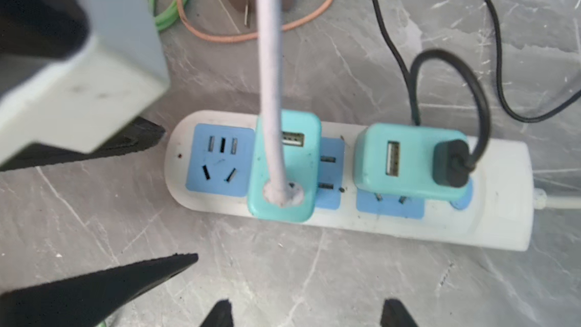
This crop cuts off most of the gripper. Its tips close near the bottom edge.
Prompt: Estimate the straight-line distance from the gripper tips to the white power strip at (494, 223).
Response: ~11.7 cm.

Prompt: What is the current distance between the fingertips and the teal plug at (396, 148)?
Response: ~6.5 cm.

